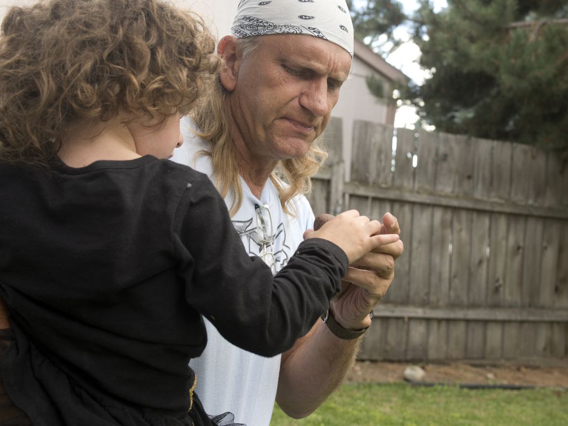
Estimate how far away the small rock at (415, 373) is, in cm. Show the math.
Endpoints: (402, 373), (425, 373)
True size ≈ 22.5 cm
Size in the image = 425 - 402 = 23 px
Focal length ≈ 690 px
Depth = focal length * true size / size in the image = 690 * 22.5 / 23 = 675.0 cm
